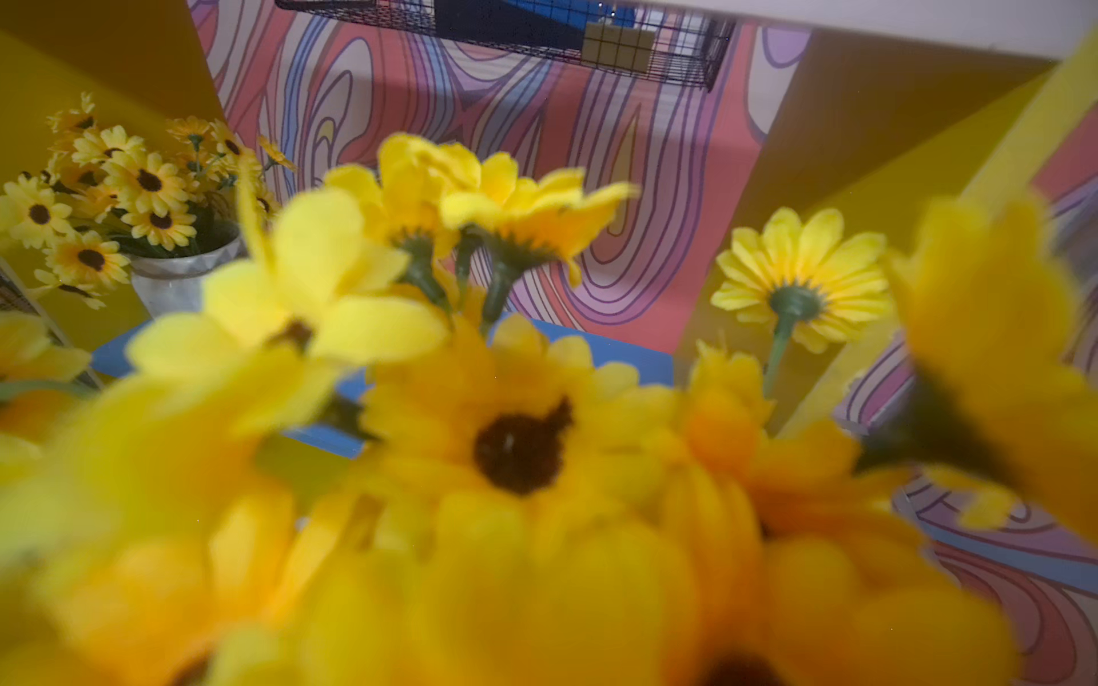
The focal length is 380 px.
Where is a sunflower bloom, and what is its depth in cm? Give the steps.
Location: (82, 258)
Edges: (86, 284), (87, 231)
Span in pixels = sqrt((87 - 86)^2 + (284 - 231)^2) = 53 px
Real span: about 3.5 cm
Depth = focal length * real span / span in pixels = 380 * 3.5 / 53 = 25.1 cm
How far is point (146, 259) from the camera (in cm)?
29.5
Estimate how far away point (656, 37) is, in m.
0.282
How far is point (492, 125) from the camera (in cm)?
51.8
